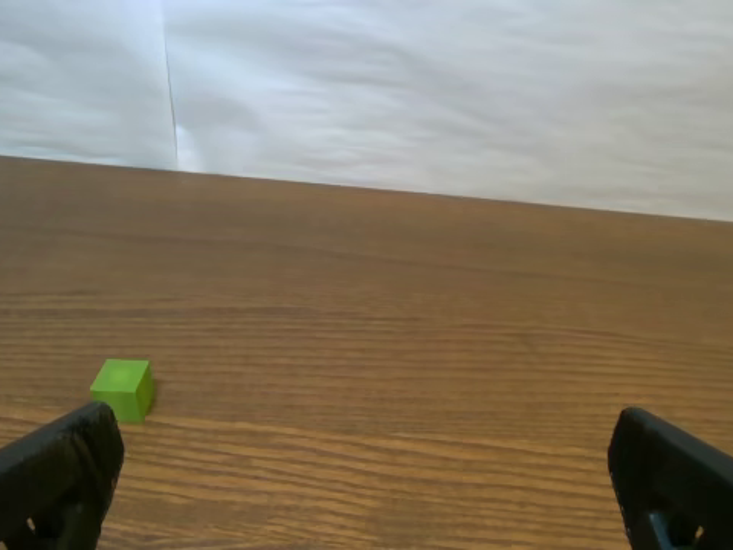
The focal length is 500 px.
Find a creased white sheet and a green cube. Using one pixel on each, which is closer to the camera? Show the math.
Creased white sheet: pixel (23, 78), depth ~ 57.3 cm
Green cube: pixel (122, 388), depth ~ 29.7 cm
Comparison: 29.7 < 57.3
Answer: green cube
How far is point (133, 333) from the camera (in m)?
0.373
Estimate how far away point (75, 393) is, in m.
0.321
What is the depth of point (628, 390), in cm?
36.8
